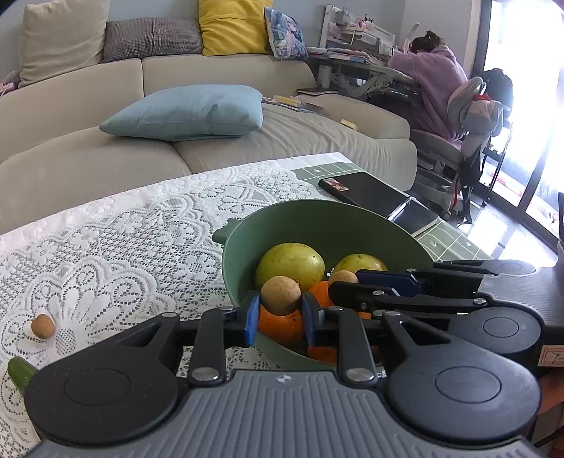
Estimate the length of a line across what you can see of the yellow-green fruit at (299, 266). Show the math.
Real size: about 6.3 cm
Endpoints: (258, 265), (324, 268)
Size in the image = sqrt((324 - 258)^2 + (268 - 265)^2) = 66 px
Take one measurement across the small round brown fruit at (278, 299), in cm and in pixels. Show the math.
Real size: about 2.3 cm
Endpoints: (275, 314), (284, 276)
Size in the image = sqrt((284 - 275)^2 + (314 - 276)^2) = 39 px
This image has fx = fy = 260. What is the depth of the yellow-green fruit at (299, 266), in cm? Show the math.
Distance = focal length * real size / size in the image = 260 * 6.3 / 66 = 24.8 cm
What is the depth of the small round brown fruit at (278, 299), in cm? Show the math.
Distance = focal length * real size / size in the image = 260 * 2.3 / 39 = 15.3 cm
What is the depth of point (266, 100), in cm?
111.3
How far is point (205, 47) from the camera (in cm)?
98.3
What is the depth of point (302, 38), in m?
1.226
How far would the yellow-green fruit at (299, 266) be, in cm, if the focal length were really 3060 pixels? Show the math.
Distance = focal length * real size / size in the image = 3060 * 6.3 / 66 = 292.1 cm
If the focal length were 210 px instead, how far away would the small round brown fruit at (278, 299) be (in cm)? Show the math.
Distance = focal length * real size / size in the image = 210 * 2.3 / 39 = 12.4 cm
